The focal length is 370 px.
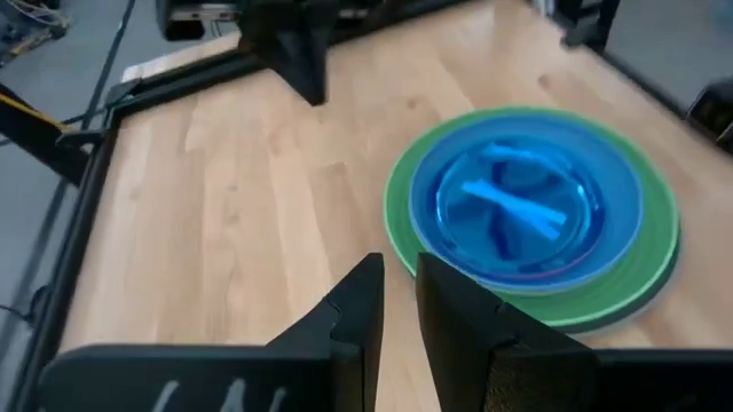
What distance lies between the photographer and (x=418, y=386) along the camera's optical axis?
11.93 inches

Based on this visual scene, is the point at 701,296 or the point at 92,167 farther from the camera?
the point at 92,167

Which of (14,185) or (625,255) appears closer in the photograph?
(625,255)

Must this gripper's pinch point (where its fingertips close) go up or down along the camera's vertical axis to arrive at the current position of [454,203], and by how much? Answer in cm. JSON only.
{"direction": "up", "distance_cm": 2.6}

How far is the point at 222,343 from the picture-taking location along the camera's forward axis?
14.13 inches

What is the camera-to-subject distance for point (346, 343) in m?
0.057

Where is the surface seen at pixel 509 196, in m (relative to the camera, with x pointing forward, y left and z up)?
(0.357, -0.134, 0.014)

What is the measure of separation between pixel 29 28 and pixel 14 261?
9.273 ft

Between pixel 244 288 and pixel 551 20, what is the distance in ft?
1.926

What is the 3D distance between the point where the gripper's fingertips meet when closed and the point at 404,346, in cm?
23.7

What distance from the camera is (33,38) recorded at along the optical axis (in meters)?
3.264

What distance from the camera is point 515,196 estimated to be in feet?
1.170

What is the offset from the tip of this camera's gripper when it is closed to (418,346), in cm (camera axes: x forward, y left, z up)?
(21.2, -3.2, -9.9)

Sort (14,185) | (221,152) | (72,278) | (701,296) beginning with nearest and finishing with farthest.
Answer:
(701,296) → (72,278) → (221,152) → (14,185)

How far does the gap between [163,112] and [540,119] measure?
585 millimetres

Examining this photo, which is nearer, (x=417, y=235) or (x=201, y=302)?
(x=417, y=235)

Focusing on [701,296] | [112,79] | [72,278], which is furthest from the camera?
[112,79]

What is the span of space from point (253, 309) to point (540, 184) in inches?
12.16

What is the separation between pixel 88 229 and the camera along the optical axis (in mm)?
485

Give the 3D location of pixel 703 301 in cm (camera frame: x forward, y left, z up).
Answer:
(29.7, -27.0, -7.4)

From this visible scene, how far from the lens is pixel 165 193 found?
1.650 ft

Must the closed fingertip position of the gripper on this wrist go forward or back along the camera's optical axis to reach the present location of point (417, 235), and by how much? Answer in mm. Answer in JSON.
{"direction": "forward", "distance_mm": 226}

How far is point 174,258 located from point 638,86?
1.954 feet

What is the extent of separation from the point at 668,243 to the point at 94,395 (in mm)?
360

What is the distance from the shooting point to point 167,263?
430 millimetres

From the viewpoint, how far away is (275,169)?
1.602 feet

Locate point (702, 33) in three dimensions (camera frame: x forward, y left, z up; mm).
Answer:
(471, -427, 227)
